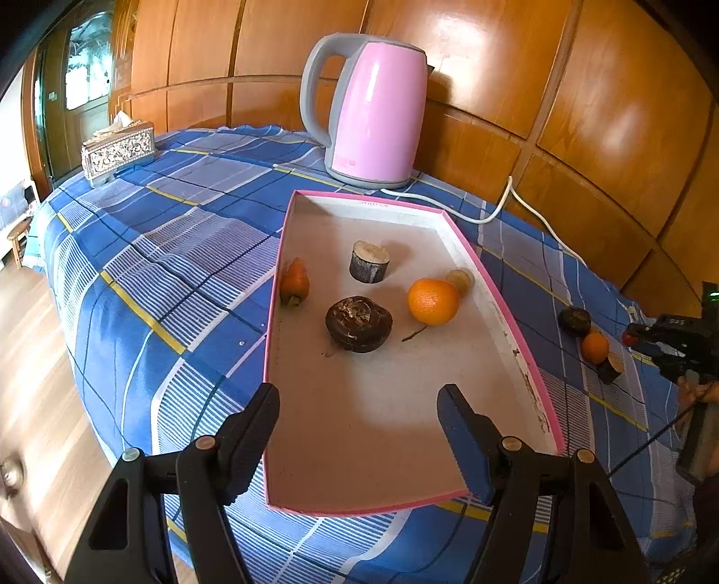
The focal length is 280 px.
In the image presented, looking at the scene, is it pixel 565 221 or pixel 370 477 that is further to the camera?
pixel 565 221

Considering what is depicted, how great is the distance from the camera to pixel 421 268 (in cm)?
27.1

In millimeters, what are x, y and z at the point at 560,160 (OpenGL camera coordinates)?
(390, 294, -363)

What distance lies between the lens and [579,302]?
0.33 m

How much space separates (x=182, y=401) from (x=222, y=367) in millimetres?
37

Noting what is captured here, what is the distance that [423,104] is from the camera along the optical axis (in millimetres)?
320

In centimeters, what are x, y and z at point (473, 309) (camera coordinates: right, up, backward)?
(10.9, 0.3, -24.3)

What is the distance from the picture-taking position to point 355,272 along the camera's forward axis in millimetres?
236

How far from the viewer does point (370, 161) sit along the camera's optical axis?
0.36m

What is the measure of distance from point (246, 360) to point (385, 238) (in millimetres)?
198

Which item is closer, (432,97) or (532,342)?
(532,342)

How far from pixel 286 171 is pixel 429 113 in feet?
1.00

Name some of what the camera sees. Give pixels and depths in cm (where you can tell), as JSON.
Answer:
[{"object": "dark brown fruit", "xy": [358, 323], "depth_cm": 17.8}, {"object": "tissue box", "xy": [119, 151]}, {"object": "pale slice", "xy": [461, 281]}, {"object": "pink kettle", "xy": [375, 117], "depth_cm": 31.1}, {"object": "pink-rimmed tray", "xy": [503, 312], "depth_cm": 21.4}, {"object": "small orange-red fruit", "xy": [295, 283], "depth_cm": 19.8}]

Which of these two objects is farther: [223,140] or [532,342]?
[223,140]

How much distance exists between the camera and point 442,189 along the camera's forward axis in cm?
44.9

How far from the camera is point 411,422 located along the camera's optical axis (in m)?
0.16

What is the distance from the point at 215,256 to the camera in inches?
9.12

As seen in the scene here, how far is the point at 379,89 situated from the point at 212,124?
2.100 ft
